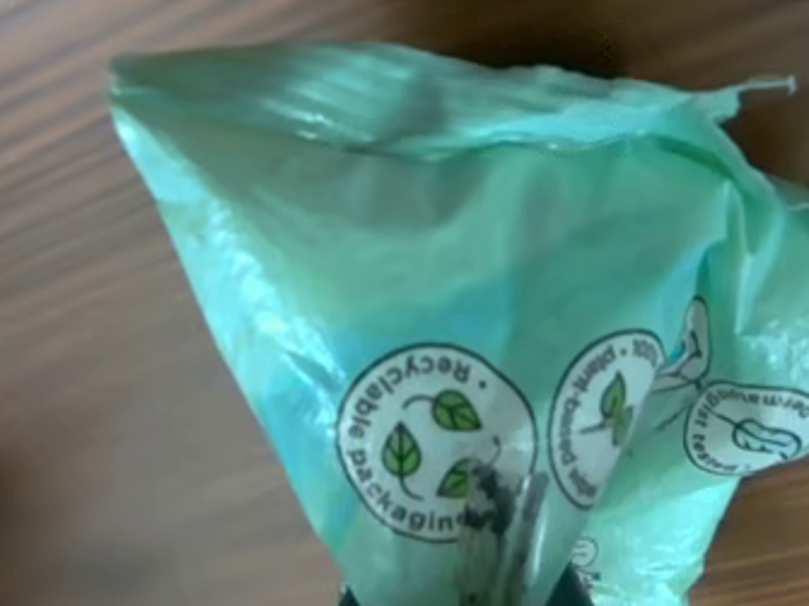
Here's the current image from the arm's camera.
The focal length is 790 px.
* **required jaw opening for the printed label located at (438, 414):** 1.5 centimetres
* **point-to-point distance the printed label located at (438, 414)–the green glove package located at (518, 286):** 1.3 centimetres
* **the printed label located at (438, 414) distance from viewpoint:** 6.4 centimetres
